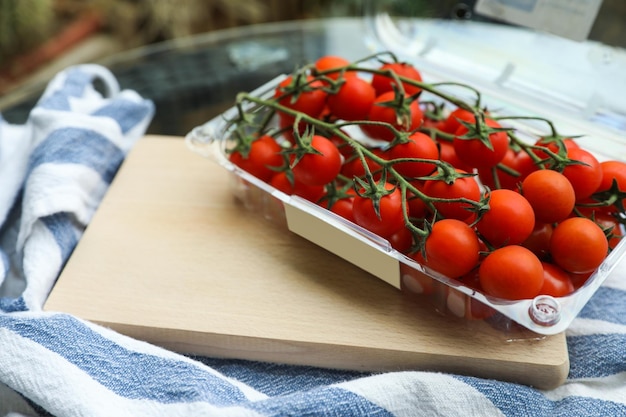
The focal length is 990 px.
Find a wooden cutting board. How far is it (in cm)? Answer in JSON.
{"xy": [261, 284], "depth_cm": 45.9}
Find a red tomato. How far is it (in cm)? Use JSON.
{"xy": [511, 273], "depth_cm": 39.5}
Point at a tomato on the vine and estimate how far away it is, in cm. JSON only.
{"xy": [391, 117], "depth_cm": 46.0}
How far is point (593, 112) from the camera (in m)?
0.530
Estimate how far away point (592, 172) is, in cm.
42.4
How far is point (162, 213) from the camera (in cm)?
50.4
